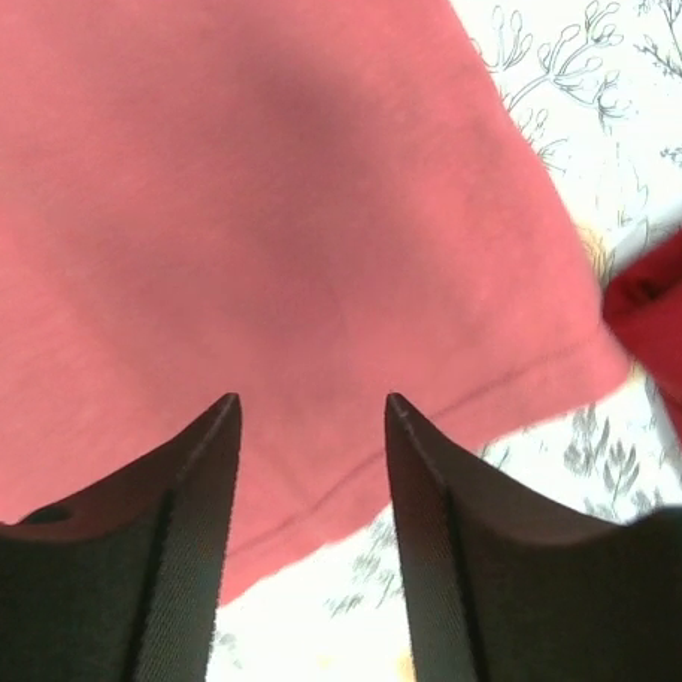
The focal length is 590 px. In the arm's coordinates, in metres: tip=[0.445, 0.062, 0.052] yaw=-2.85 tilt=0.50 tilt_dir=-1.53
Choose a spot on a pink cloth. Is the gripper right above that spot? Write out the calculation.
Pink cloth: pixel (139, 193)
Spot straight below the gripper: (295, 341)
Gap right in the image: about -0.044 m
Gap up in the image: about 0.048 m
Image right, in the arm's axes = (cos(yaw), sin(yaw)) = (cos(-2.85), sin(-2.85)) = (-0.958, -0.287)
Image up, in the arm's axes = (-sin(yaw), cos(yaw)) = (0.287, -0.958)
Move = gap right * image right + gap up * image up = -0.044 * (-0.958, -0.287) + 0.048 * (0.287, -0.958) = (0.056, -0.033) m
New position = tip + move = (0.445, 0.062) + (0.056, -0.033) = (0.501, 0.029) m
Distance to move = sqrt(0.056^2 + (-0.033)^2) = 0.065 m
Lined up (within 0.02 m)? 0.065 >= 0.02, so no
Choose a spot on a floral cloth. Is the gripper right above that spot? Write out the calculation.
Floral cloth: pixel (646, 76)
Spot straight below the gripper: (295, 341)
Gap right in the image: about 0.101 m
Gap up in the image: about 0.078 m
Image right, in the arm's axes = (cos(yaw), sin(yaw)) = (cos(-2.85), sin(-2.85)) = (-0.958, -0.287)
Image up, in the arm's axes = (-sin(yaw), cos(yaw)) = (0.287, -0.958)
Move = gap right * image right + gap up * image up = 0.101 * (-0.958, -0.287) + 0.078 * (0.287, -0.958) = (-0.074, -0.104) m
New position = tip + move = (0.445, 0.062) + (-0.074, -0.104) = (0.371, -0.042) m
Distance to move = sqrt((-0.074)^2 + (-0.104)^2) = 0.128 m
Lined up (within 0.02 m)? 0.128 >= 0.02, so no
